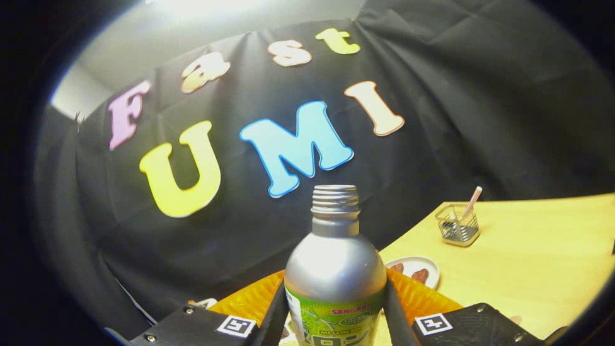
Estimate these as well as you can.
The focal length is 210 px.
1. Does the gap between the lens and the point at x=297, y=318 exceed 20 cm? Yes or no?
No.
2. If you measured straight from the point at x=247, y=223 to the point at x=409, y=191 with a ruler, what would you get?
60.1 cm.
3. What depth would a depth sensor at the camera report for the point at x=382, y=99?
82.9 cm.
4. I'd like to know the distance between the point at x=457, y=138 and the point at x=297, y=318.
99.0 cm.
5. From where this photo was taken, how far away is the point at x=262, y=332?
6.3 cm.
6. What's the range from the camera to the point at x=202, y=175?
62.3 cm.
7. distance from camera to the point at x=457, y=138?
75.1 cm.
